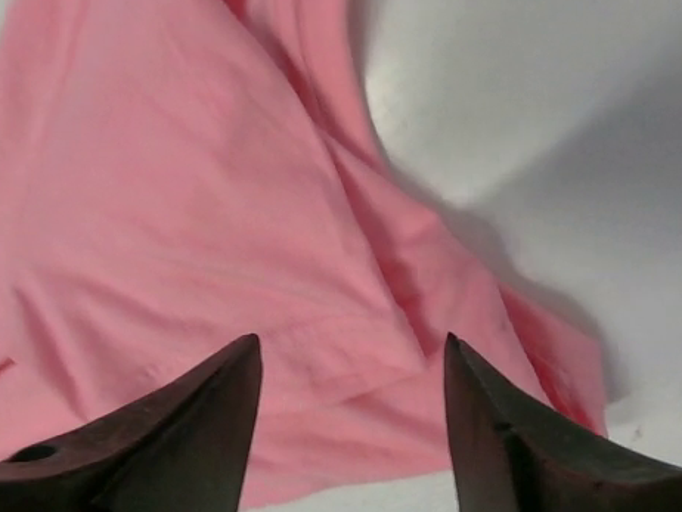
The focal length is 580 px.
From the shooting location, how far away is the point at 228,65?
19.3 centimetres

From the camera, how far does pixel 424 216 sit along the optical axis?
19.3cm

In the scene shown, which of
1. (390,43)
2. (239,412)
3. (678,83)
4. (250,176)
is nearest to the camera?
(239,412)

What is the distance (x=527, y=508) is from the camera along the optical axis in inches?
2.59

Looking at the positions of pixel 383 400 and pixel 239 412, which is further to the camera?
pixel 383 400

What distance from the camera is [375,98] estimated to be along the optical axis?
0.631ft

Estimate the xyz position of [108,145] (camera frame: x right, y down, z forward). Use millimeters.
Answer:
(-86, -41, 221)

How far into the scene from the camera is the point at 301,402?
229mm

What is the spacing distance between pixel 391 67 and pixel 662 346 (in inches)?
5.03

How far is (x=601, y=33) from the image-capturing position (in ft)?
0.537

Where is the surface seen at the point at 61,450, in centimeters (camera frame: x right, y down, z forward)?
(-3.7, 2.6, 7.8)

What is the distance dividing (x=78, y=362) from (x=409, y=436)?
15.0 cm

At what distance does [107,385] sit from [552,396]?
0.616 feet

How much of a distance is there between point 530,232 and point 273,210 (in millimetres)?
88

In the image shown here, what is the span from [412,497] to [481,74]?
17.3 centimetres

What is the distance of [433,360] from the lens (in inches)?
7.99

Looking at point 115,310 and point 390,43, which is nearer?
point 390,43

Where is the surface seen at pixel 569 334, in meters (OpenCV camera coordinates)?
(0.077, 0.026, 0.190)

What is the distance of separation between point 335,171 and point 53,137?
0.115 meters

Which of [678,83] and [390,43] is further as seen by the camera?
[390,43]

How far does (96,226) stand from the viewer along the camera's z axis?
0.776 feet

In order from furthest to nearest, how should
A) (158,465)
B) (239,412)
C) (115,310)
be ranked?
(115,310)
(239,412)
(158,465)

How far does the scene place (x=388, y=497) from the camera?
0.248 meters
